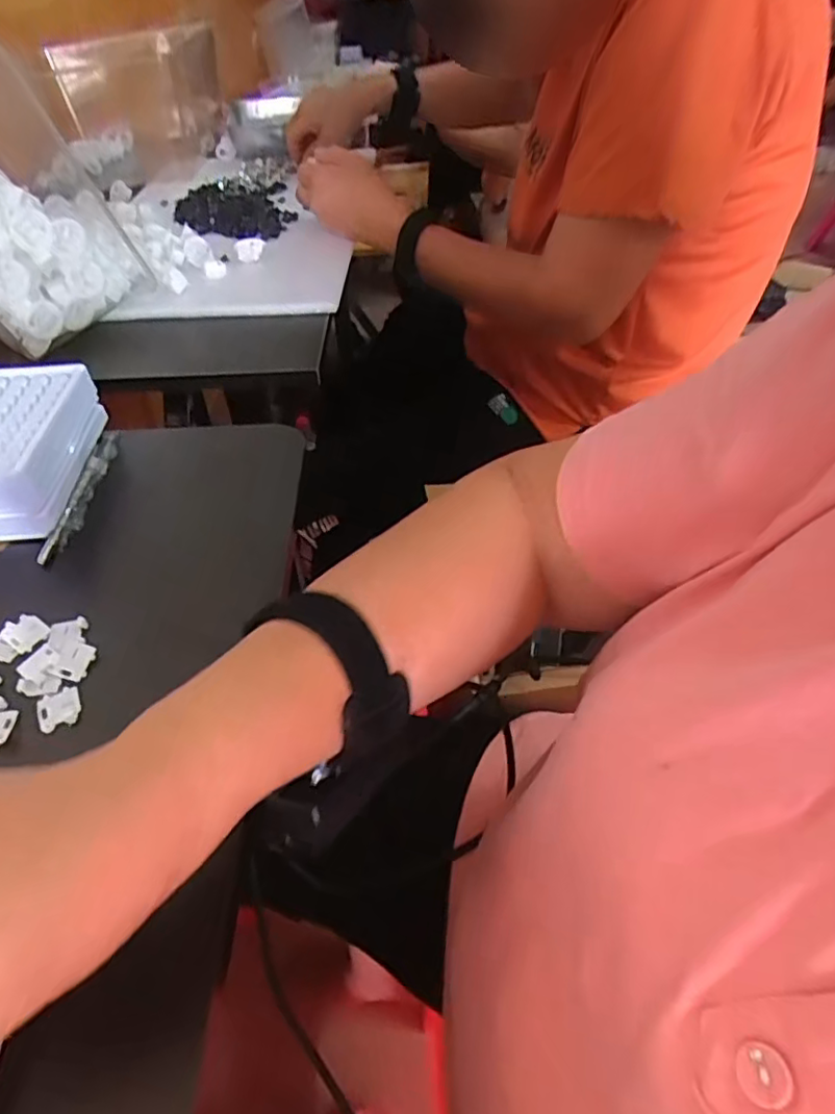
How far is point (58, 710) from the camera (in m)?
0.326
